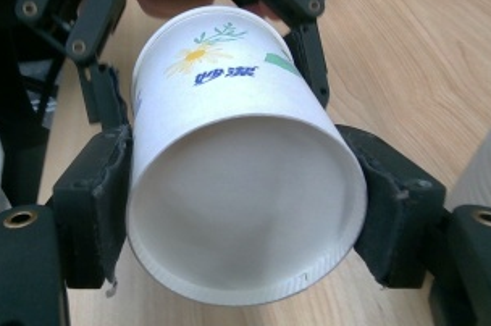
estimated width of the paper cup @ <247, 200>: 4.7 cm.
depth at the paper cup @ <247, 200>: 7.6 cm.
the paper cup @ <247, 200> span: 8.0 cm.
